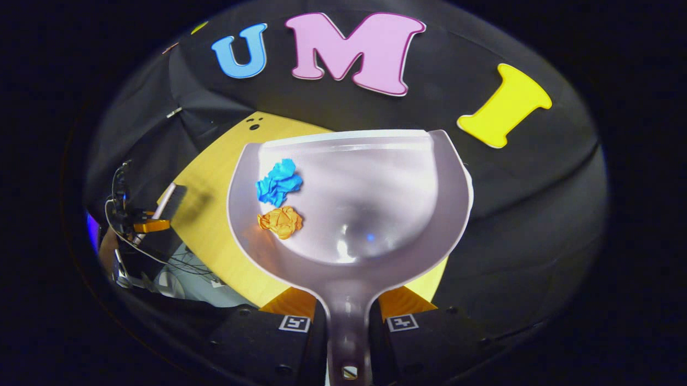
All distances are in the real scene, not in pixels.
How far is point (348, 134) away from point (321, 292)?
16.0cm

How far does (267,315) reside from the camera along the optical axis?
0.202 ft

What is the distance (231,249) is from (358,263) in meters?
0.32

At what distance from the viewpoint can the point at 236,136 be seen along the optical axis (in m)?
0.50

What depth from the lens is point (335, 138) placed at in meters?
0.17

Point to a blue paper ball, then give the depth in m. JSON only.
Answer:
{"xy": [278, 182], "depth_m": 0.162}

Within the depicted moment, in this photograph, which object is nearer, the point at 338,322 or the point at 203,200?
the point at 338,322

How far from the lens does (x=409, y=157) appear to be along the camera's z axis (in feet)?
0.54

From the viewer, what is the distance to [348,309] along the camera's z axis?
83 millimetres

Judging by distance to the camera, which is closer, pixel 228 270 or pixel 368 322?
pixel 368 322

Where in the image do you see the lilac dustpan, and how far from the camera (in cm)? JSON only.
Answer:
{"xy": [373, 197], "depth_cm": 16.4}

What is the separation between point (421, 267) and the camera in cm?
10.3

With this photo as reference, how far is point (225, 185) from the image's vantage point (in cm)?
39.3

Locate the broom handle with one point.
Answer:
(165, 200)

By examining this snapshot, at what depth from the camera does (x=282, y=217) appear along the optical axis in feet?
0.51

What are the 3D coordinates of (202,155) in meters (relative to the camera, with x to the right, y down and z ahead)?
(-0.473, -0.147, 0.431)

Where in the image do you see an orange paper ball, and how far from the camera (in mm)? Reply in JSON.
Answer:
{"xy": [280, 222], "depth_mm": 152}

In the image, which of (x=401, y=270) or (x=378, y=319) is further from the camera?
(x=401, y=270)

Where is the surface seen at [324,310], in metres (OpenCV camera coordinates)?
(-0.011, 0.077, 0.079)

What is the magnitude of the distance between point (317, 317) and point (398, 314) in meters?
0.04

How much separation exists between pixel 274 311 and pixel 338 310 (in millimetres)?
38
